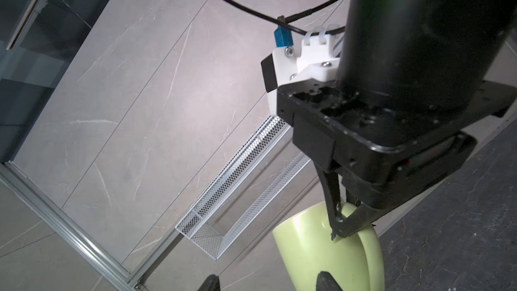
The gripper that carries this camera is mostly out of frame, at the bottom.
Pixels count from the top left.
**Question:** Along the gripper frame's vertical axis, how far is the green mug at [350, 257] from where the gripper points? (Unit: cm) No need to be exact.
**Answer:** Move 4 centimeters down.

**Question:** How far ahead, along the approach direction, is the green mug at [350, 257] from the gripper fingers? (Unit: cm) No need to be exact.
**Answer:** The green mug at [350, 257] is 5 centimeters ahead.

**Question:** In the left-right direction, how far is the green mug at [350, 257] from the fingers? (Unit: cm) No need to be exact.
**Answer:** Maybe 6 centimeters right.

